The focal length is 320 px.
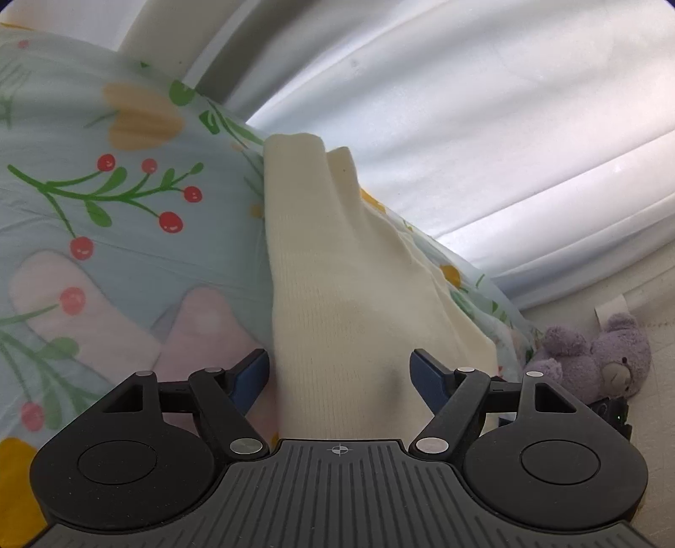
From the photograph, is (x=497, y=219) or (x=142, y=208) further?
(x=497, y=219)

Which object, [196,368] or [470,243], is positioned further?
[470,243]

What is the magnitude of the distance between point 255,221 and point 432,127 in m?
0.217

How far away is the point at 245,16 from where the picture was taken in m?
0.159

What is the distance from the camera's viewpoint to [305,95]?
0.244m

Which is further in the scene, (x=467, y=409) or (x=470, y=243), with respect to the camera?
(x=470, y=243)

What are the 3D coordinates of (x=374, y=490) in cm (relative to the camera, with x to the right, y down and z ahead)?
(0.7, 3.9, 4.8)

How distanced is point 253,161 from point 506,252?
1.517 ft

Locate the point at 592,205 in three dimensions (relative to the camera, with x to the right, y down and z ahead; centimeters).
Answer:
(40.2, -11.4, 37.0)

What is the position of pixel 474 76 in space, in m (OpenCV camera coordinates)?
(0.124, -0.185, 0.226)

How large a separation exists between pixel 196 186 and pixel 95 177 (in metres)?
0.063

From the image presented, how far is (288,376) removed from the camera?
0.130 metres

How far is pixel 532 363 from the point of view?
1.560 feet

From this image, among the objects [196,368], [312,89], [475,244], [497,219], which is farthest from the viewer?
[475,244]

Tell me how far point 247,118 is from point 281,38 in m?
0.086

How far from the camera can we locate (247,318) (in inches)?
6.43

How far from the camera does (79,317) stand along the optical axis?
0.326 ft

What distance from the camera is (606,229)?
0.409 metres

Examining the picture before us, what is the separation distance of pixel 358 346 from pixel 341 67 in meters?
0.220

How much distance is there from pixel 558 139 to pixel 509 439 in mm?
382

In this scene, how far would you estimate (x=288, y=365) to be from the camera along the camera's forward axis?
131mm

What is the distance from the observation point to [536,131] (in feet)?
0.926

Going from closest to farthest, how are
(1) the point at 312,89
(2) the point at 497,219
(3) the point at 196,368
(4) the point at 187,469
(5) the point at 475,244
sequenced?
(4) the point at 187,469 → (3) the point at 196,368 → (1) the point at 312,89 → (2) the point at 497,219 → (5) the point at 475,244
